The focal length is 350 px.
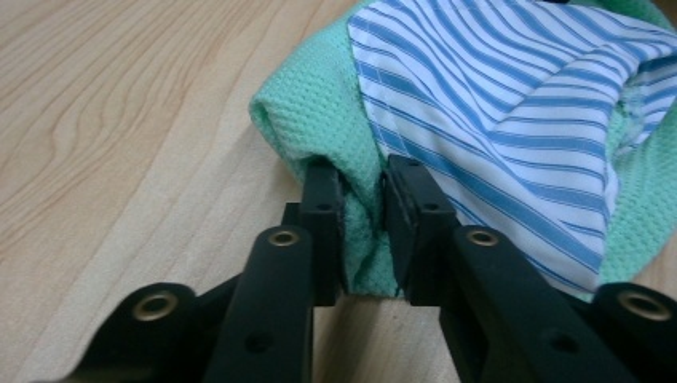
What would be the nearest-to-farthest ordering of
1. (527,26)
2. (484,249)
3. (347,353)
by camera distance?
1. (484,249)
2. (347,353)
3. (527,26)

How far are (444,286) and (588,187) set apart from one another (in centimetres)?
5.9

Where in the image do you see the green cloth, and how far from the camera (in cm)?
(339, 133), 9.5 cm

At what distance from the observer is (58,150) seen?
0.117 meters

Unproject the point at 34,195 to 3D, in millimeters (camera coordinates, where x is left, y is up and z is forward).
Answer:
(96, -1, 108)

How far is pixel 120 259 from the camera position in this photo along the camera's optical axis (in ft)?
0.331

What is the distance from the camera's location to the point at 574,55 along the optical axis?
0.134 m

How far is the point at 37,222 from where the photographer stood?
104 millimetres

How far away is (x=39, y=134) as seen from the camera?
0.390 feet

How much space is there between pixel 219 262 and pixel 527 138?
0.345 ft

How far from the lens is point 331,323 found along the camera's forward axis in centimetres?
9.6

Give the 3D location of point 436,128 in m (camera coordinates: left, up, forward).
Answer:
(-0.029, 0.019, 0.103)

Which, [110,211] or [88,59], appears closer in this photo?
[110,211]

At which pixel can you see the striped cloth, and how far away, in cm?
(511, 102), 12.6 cm

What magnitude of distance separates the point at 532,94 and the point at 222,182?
0.115 meters

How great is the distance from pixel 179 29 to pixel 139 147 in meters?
0.062

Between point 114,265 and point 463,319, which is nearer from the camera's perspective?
point 463,319

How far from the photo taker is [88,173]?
0.372ft

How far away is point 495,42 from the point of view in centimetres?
13.9
